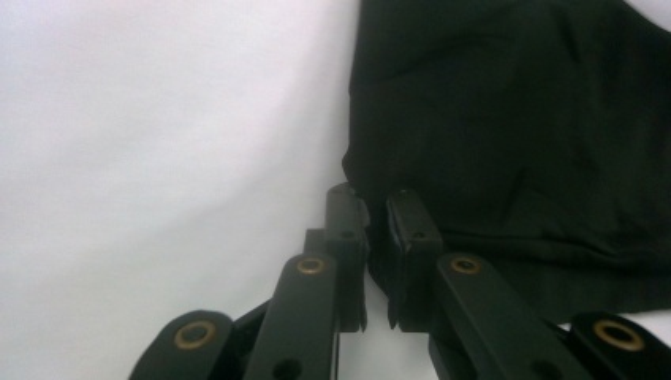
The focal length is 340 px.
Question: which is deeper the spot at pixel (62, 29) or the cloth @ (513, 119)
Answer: cloth @ (513, 119)

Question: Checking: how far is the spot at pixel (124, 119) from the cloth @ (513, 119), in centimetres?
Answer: 16.5

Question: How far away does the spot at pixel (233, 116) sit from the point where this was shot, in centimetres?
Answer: 12.9

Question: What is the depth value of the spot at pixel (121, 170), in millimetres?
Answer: 109

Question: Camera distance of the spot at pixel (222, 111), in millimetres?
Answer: 128

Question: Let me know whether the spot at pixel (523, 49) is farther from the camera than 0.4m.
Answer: no

